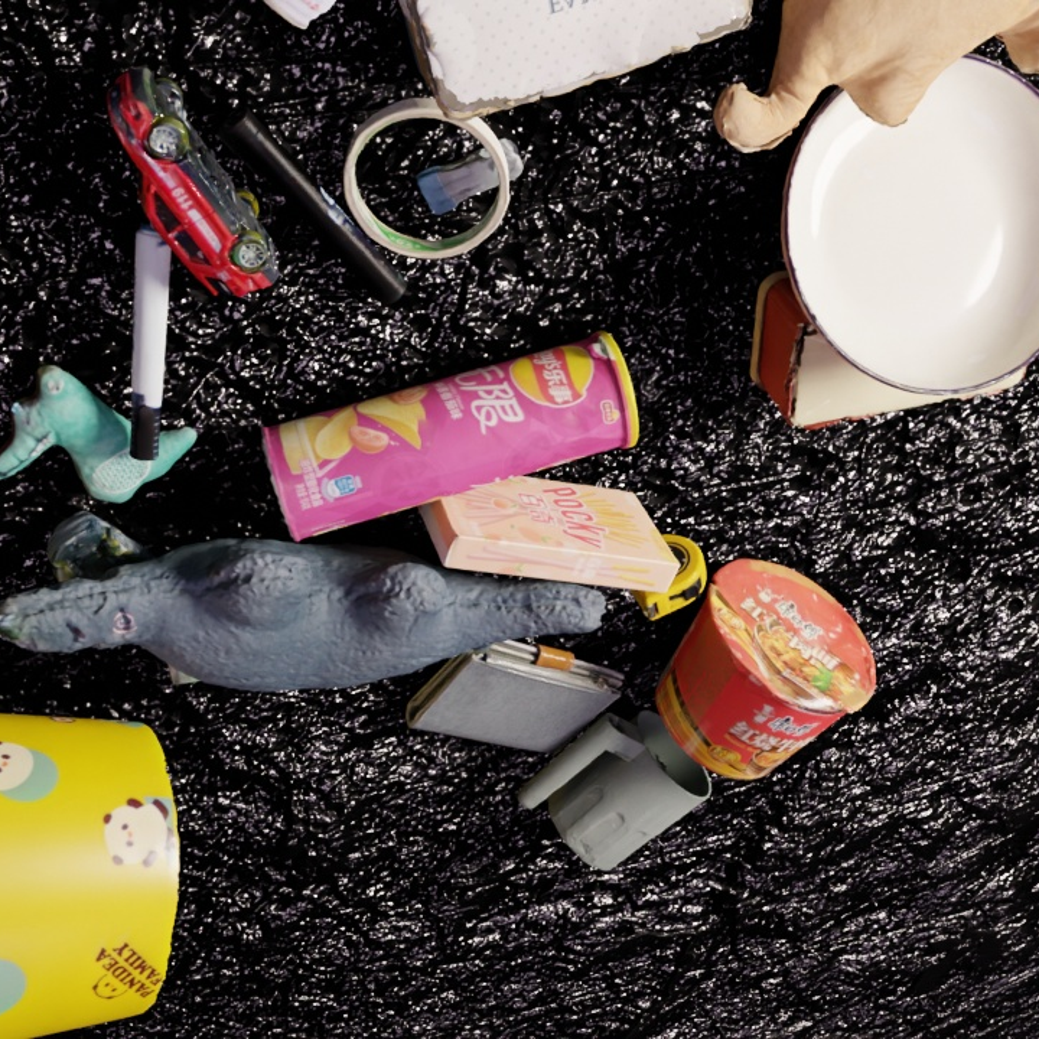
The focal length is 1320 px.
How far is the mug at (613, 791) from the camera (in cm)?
102.5
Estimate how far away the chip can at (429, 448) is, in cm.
77.5
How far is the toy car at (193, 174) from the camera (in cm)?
64.6
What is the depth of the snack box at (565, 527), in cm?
83.4
